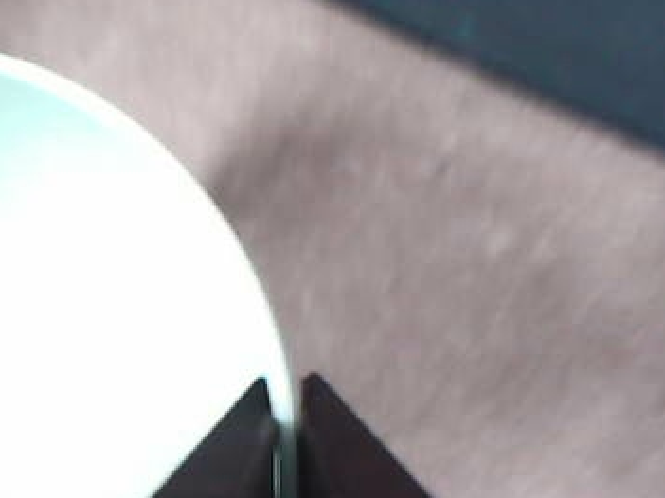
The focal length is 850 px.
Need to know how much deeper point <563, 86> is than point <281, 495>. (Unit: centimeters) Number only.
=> 12.1
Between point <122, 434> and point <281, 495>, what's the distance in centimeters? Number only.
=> 6.7
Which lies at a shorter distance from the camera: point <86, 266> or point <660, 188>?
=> point <86, 266>
